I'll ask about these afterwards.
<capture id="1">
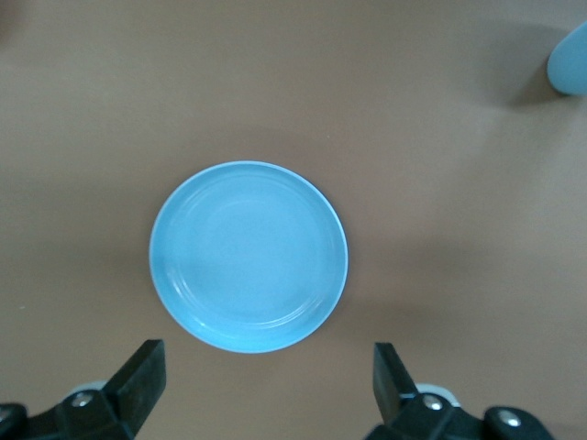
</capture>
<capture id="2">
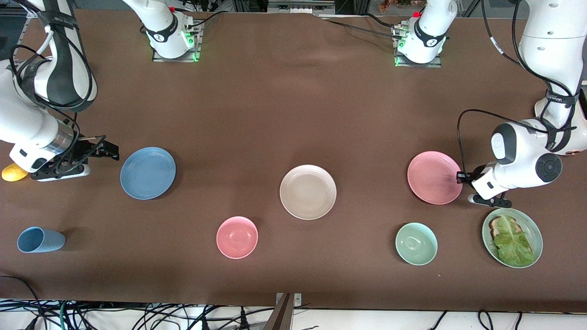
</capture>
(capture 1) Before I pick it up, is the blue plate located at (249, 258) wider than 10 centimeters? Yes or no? yes
